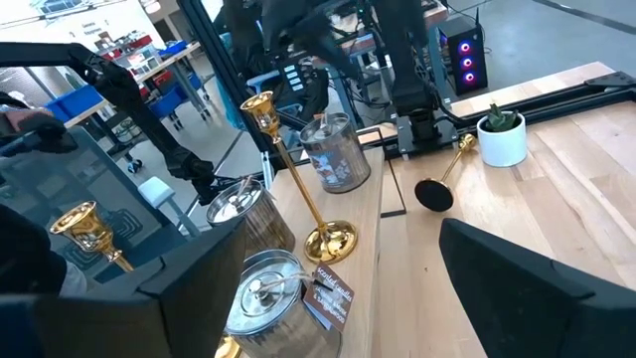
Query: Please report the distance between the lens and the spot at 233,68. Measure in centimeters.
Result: 69.3 centimeters
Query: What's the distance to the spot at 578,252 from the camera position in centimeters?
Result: 41.1 centimeters
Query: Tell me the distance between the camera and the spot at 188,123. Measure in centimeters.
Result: 500.0 centimeters
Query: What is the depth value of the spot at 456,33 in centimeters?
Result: 241.1 centimeters
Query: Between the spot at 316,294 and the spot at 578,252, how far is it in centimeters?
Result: 37.8 centimeters
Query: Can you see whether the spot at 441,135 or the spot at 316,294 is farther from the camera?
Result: the spot at 441,135
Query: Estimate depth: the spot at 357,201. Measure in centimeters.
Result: 43.5 centimeters
